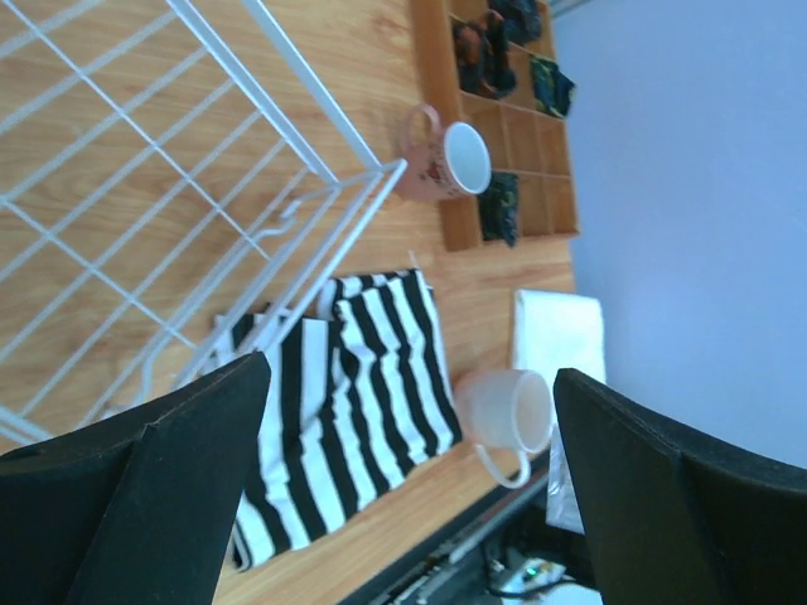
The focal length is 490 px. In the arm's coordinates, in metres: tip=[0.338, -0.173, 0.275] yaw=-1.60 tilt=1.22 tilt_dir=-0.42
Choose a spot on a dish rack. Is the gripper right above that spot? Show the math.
Dish rack: pixel (279, 232)
Spot straight below the gripper: (127, 375)
Error right in the image ≈ 0.087 m
Error up in the image ≈ 0.117 m
Image right, in the arm's axes = (cos(yaw), sin(yaw)) = (cos(-1.60), sin(-1.60)) = (-0.029, -1.000)
Image up, in the arm's axes = (-sin(yaw), cos(yaw)) = (1.000, -0.029)
Move = error right * image right + error up * image up = 0.087 * (-0.029, -1.000) + 0.117 * (1.000, -0.029) = (0.114, -0.090) m
New position = tip + move = (0.338, -0.173) + (0.114, -0.090) = (0.452, -0.263) m
Length of the move = sqrt(0.114^2 + (-0.090)^2) = 0.145 m
Lined up (within 0.02 m)? 0.145 >= 0.02, so no
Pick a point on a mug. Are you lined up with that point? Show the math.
Mug: pixel (449, 164)
Spot straight below the gripper: (127, 375)
Error right in the image ≈ 0.221 m
Error up in the image ≈ 0.205 m
Image right, in the arm's axes = (cos(yaw), sin(yaw)) = (cos(-1.60), sin(-1.60)) = (-0.029, -1.000)
Image up, in the arm's axes = (-sin(yaw), cos(yaw)) = (1.000, -0.029)
Move = error right * image right + error up * image up = 0.221 * (-0.029, -1.000) + 0.205 * (1.000, -0.029) = (0.199, -0.227) m
New position = tip + move = (0.338, -0.173) + (0.199, -0.227) = (0.537, -0.400) m
Length of the move = sqrt(0.199^2 + (-0.227)^2) = 0.302 m
Lined up (within 0.02 m)? 0.302 >= 0.02, so no
